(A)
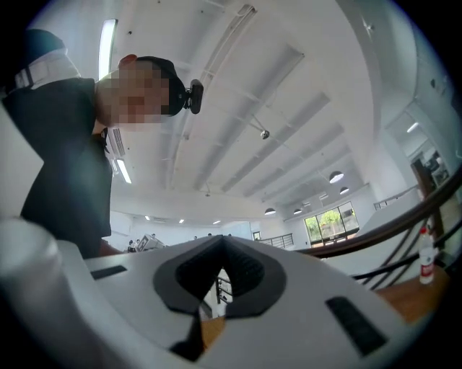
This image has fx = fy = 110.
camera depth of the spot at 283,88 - 178 centimeters
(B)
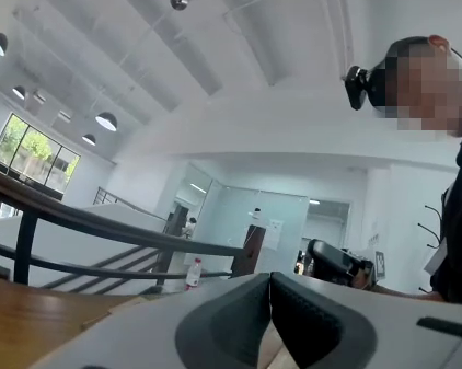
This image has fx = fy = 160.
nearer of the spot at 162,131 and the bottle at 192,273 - the bottle at 192,273
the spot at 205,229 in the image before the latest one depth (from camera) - 589 centimeters
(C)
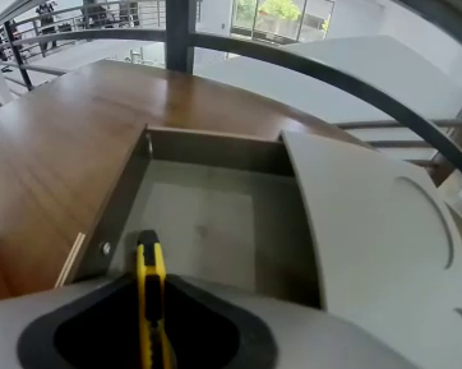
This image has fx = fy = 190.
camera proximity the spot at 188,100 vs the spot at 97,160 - the spot at 97,160
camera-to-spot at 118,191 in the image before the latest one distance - 525 centimeters
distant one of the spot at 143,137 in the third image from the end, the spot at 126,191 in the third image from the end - the spot at 126,191 in the third image from the end
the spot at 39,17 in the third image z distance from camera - 199 centimeters
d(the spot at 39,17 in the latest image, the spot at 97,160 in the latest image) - 571 centimeters
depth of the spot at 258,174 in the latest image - 20 centimeters
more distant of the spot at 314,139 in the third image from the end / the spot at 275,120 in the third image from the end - the spot at 314,139 in the third image from the end
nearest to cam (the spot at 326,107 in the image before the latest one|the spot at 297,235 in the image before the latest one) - the spot at 326,107 in the image before the latest one
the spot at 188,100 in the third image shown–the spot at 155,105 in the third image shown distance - 5 centimeters
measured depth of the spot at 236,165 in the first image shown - 429 centimeters
